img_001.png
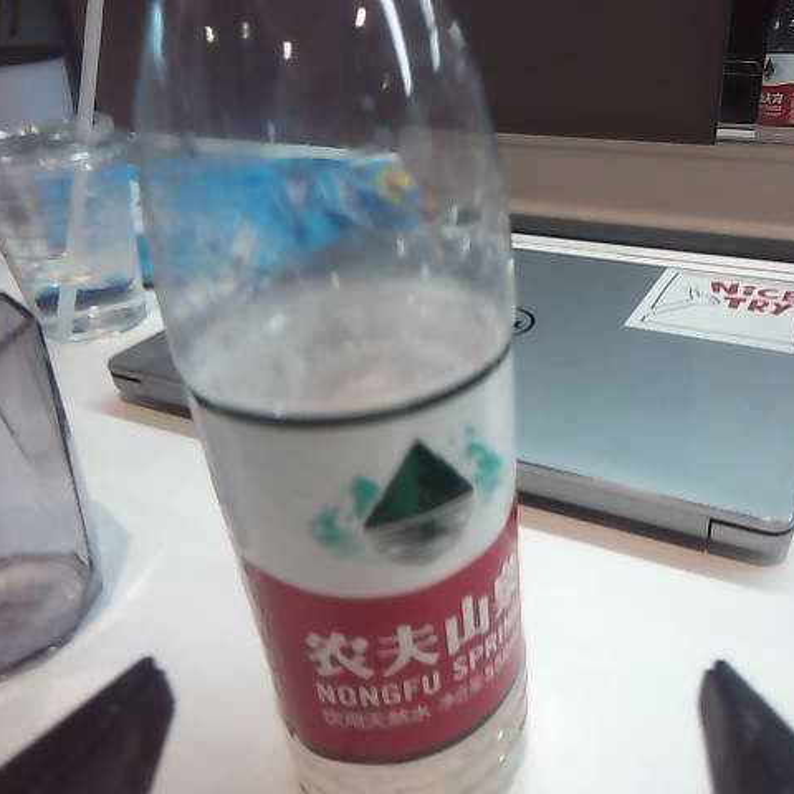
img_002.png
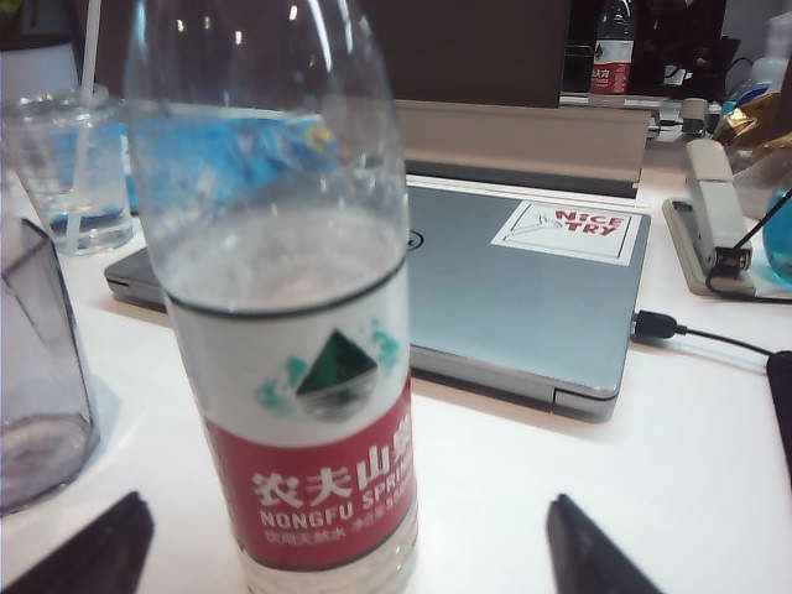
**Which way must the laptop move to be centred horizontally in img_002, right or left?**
left

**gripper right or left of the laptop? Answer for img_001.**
left

